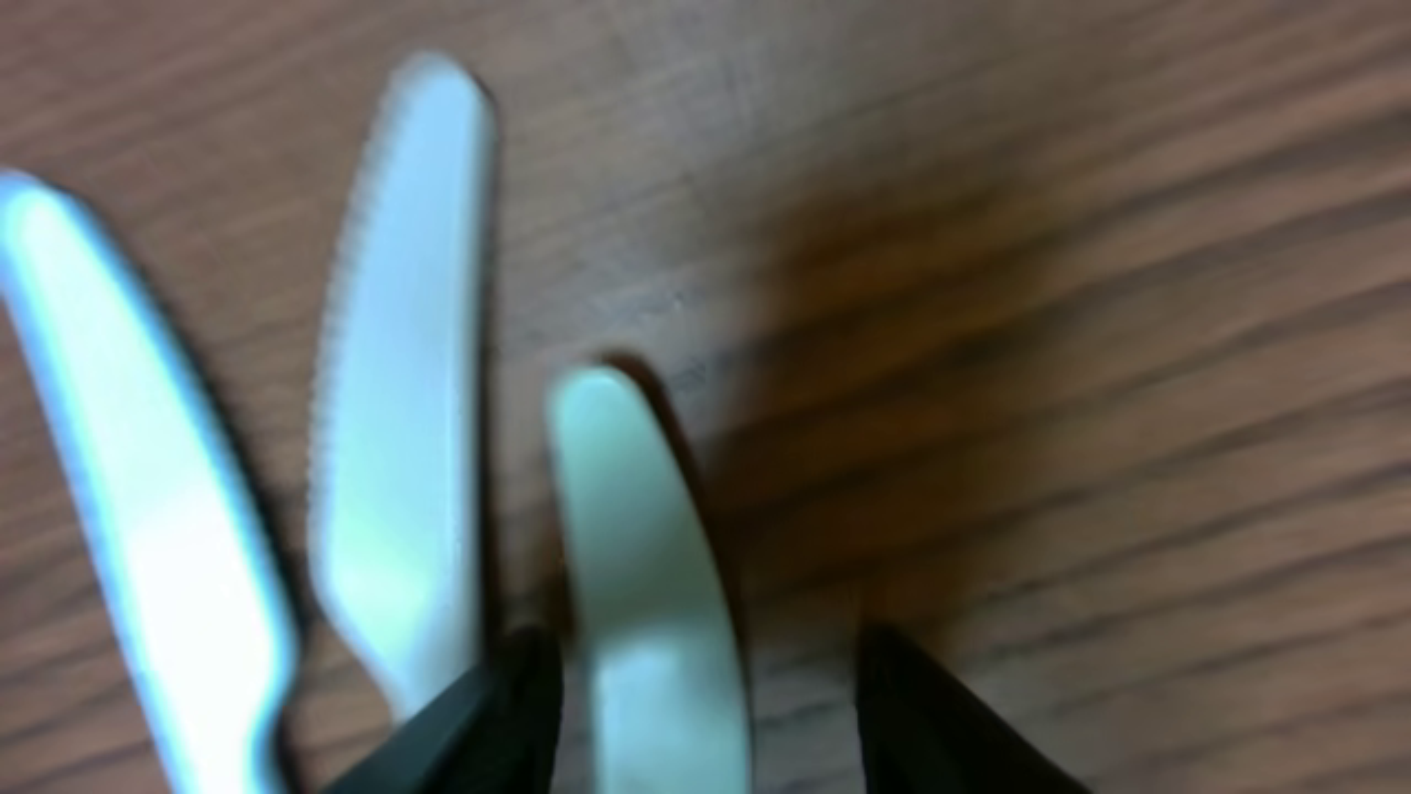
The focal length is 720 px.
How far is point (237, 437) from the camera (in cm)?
10.0
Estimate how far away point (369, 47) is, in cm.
8.8
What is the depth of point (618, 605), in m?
0.097
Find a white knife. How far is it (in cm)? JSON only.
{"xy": [393, 559], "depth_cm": 9.9}
